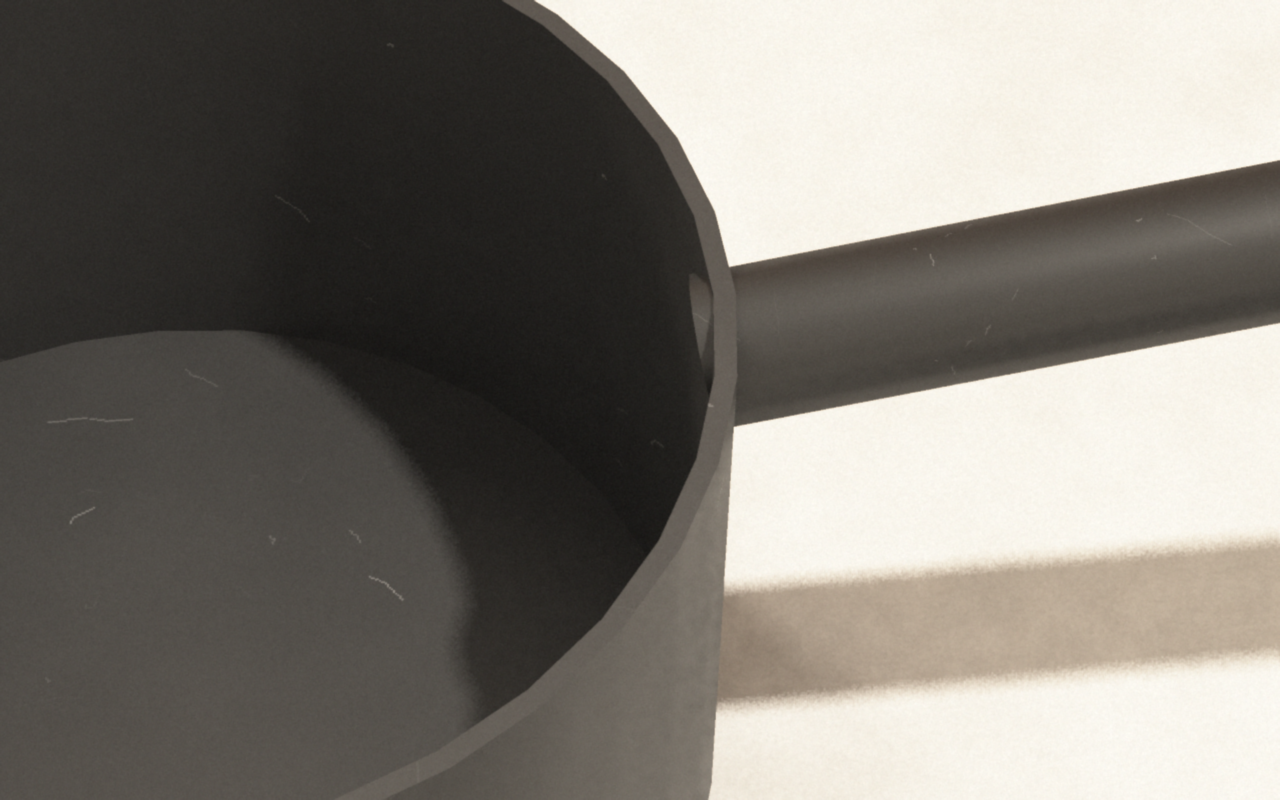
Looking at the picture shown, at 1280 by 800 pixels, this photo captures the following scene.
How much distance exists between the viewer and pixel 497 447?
64.2 cm

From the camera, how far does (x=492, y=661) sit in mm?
616

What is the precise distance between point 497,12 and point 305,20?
3.7 centimetres

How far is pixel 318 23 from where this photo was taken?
0.60m

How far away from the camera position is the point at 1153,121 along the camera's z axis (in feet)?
2.27

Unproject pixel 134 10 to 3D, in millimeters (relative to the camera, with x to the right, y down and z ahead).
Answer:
(-76, -58, 605)

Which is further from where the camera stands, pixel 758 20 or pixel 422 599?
pixel 758 20

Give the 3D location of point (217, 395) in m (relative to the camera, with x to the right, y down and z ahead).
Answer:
(-0.068, -0.001, 0.650)

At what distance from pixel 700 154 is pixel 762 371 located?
0.15 meters

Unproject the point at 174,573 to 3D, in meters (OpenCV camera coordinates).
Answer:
(-0.072, 0.027, 0.627)

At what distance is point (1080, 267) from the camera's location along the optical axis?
536 mm

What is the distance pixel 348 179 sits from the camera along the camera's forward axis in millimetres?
626

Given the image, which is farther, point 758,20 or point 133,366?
point 758,20

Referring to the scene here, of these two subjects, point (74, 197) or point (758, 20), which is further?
point (758, 20)

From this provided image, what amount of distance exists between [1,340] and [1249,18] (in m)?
0.23

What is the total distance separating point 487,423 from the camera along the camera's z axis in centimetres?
64.6

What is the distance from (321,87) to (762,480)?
0.314ft

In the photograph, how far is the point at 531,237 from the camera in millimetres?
610

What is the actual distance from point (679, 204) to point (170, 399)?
126mm

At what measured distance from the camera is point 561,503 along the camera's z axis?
0.64 m
